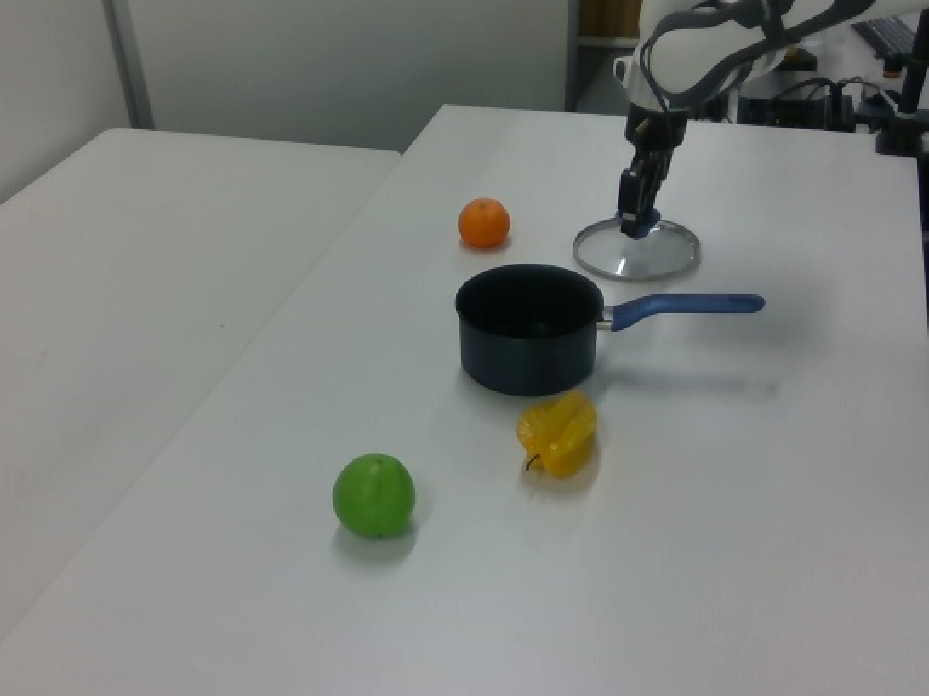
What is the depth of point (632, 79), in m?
1.282
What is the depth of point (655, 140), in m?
1.302
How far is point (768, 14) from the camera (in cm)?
104.1
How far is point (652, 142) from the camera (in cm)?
130.5
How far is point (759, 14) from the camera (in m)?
1.047
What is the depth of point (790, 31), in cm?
103.6
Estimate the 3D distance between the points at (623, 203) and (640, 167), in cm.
5.1
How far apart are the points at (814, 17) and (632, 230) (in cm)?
40.7
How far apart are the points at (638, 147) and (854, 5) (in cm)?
35.4
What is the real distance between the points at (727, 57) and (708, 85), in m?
0.039
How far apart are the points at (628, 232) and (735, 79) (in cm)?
28.7
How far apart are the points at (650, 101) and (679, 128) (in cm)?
5.9
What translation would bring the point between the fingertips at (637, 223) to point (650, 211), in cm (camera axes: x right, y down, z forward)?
2.2, -1.8, 1.2
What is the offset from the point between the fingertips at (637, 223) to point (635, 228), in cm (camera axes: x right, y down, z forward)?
-1.0, 1.2, -3.2
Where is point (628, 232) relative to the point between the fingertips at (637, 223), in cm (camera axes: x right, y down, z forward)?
-1.9, 1.6, -3.0
